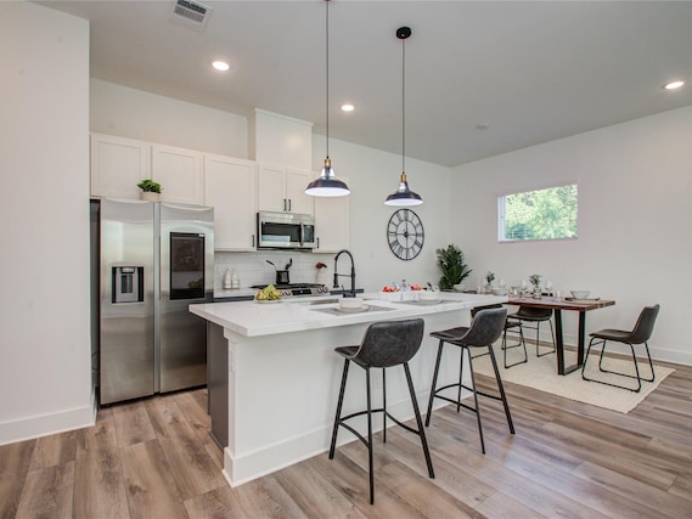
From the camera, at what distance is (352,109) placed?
427 cm

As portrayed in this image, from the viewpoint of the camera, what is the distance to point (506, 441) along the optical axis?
247 cm

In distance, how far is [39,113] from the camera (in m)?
2.48

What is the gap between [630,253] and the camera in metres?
4.72

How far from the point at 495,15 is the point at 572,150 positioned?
3.37 metres

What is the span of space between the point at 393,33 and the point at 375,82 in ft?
2.54

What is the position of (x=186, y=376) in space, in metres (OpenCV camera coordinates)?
(-1.49, 1.09, 3.33)

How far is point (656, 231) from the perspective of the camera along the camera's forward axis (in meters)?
4.52

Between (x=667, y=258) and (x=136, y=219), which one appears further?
(x=667, y=258)

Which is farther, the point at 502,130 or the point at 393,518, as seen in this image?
the point at 502,130

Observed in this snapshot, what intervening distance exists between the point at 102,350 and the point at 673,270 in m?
6.12

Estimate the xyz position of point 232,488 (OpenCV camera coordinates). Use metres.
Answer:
(-0.61, 1.23, 1.93)

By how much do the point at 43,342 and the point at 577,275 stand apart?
6.04 m

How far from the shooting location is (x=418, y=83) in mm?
3637

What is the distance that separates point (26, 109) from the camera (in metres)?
2.44

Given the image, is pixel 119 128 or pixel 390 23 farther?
pixel 119 128

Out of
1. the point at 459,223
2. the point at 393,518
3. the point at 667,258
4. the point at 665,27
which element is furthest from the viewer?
the point at 459,223

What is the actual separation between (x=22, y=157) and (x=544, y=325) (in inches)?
248

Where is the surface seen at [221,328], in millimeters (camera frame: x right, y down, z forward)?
(-804, 449, 2318)

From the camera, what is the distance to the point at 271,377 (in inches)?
83.1

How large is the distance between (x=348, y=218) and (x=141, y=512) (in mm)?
3848

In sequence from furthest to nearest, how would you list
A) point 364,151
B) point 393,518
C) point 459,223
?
point 459,223 > point 364,151 > point 393,518

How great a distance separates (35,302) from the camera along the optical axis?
2.44 m
